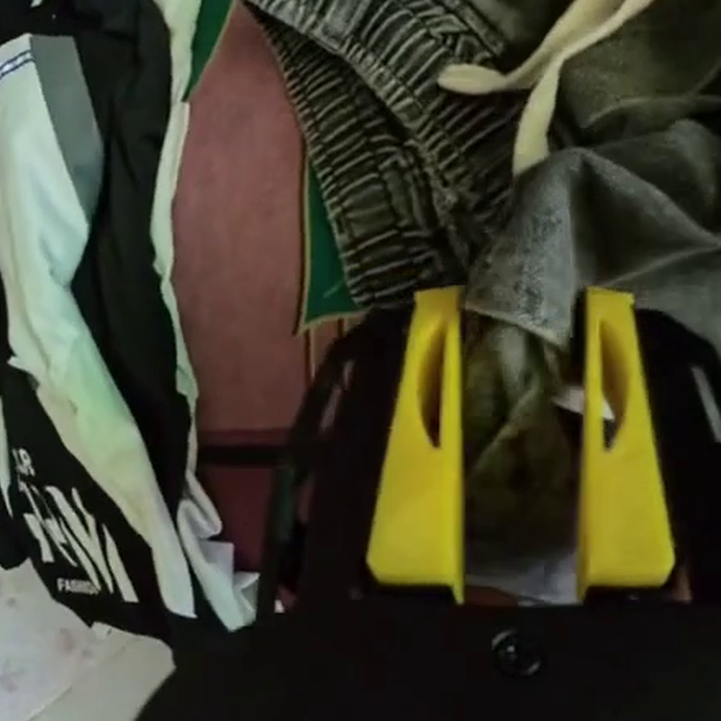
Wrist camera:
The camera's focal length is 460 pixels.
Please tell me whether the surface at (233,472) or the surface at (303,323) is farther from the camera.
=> surface at (233,472)
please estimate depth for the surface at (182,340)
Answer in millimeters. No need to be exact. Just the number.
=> 311
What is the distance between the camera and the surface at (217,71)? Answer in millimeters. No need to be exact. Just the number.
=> 266
